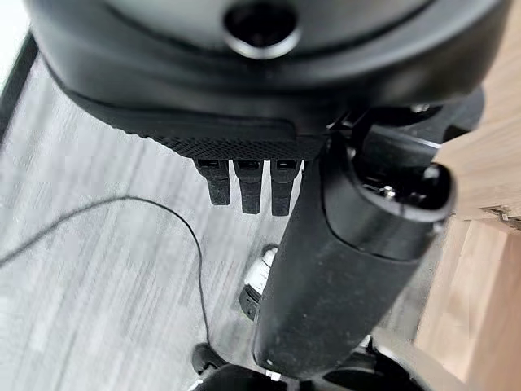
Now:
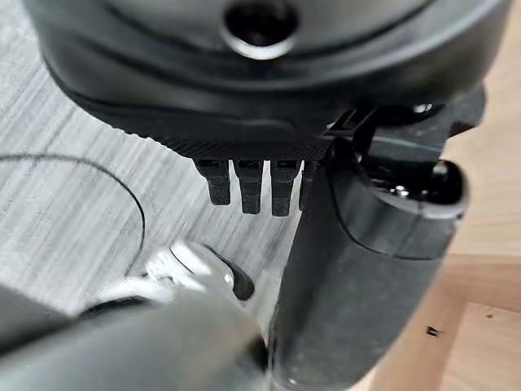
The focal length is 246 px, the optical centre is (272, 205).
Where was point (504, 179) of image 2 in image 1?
out of view
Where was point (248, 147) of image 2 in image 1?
on the gripper
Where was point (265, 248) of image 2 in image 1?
hidden
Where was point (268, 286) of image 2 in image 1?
hidden
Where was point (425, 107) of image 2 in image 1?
on the gripper
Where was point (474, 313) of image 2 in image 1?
out of view
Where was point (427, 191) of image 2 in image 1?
on the gripper
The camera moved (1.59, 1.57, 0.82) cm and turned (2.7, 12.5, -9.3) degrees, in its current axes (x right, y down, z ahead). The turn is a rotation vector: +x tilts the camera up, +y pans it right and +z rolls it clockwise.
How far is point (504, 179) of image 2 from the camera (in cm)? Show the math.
In image 1: out of view, so can't triangulate
Estimated depth: about 34.1 cm
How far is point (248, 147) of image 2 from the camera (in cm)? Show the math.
In image 1: it moves with the camera, so can't triangulate
Estimated depth: about 9.0 cm
